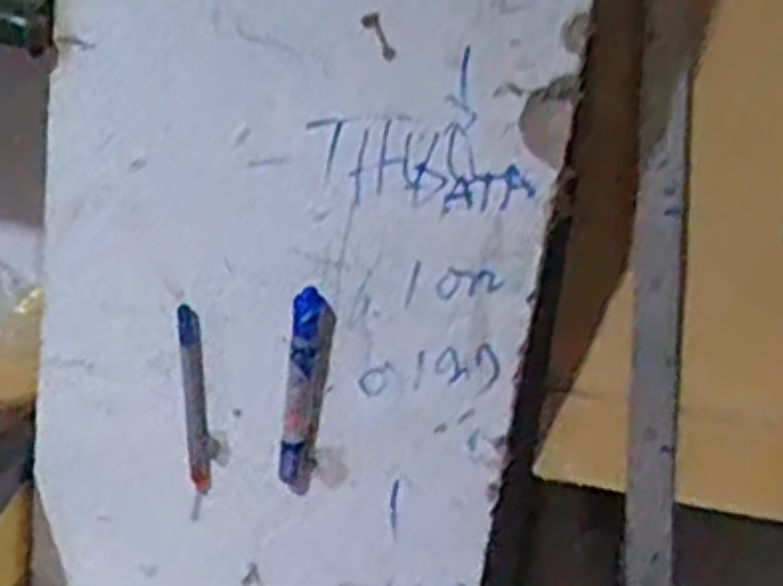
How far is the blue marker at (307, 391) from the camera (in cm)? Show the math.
Opposite edges: (316, 287), (297, 493)
Real size across the line of sight ≈ 13.5 cm
Size in the image = √((316 − 297)² + (493 − 287)²) = 207 px
Focal length ≈ 1130 px
Depth = focal length × real size ÷ size in the image = 1130 × 13.5 ÷ 207 = 73.7 cm
